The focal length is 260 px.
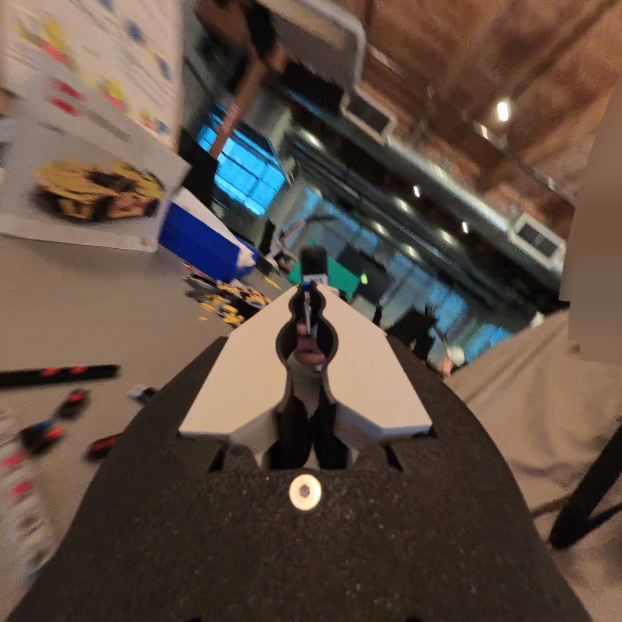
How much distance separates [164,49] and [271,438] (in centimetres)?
68.3

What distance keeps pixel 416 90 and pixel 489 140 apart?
3.977 ft

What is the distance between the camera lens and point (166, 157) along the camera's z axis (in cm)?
45.3

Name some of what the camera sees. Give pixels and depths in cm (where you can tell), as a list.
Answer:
- blue pin [305, 286]
- blue bin [201, 242]: 61.9 cm

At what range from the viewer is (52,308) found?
9.45 inches

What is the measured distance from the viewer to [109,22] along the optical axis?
0.357 m

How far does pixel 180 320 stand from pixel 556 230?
507.4 cm

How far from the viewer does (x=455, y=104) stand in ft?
10.483

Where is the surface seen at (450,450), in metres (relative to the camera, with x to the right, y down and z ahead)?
(0.032, 0.032, 0.061)

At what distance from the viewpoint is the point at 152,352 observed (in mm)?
270

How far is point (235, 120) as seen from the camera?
397.6cm

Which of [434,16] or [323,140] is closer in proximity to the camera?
[434,16]

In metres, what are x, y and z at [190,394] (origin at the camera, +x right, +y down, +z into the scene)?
(-0.034, 0.023, 0.073)

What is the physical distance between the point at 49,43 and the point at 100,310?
0.310 meters

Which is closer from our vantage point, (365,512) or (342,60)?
(365,512)

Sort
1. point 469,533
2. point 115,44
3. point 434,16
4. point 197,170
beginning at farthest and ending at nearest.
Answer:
point 434,16 > point 197,170 > point 115,44 > point 469,533

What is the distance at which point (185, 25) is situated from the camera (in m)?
3.717

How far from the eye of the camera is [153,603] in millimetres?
38
